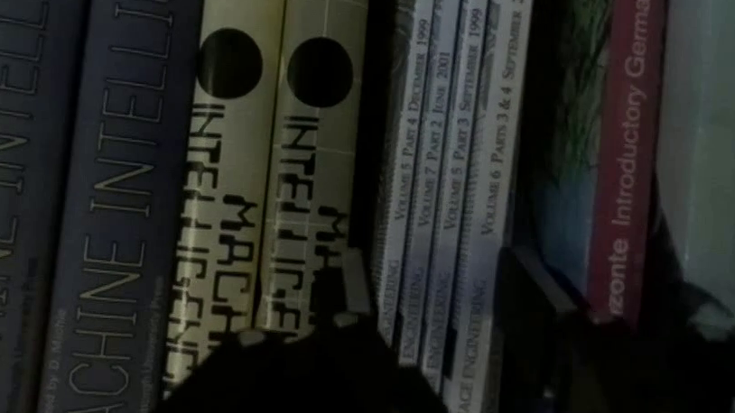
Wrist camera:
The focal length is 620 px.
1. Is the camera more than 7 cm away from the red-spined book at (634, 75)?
yes
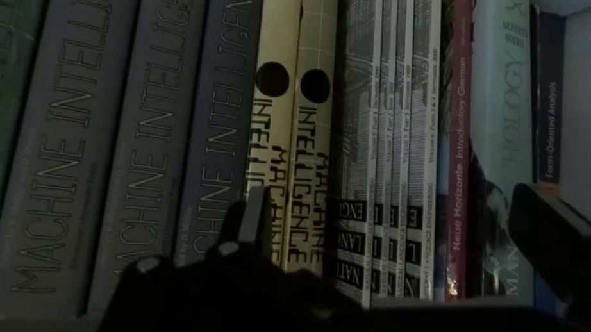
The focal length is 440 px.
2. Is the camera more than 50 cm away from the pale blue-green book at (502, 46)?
no
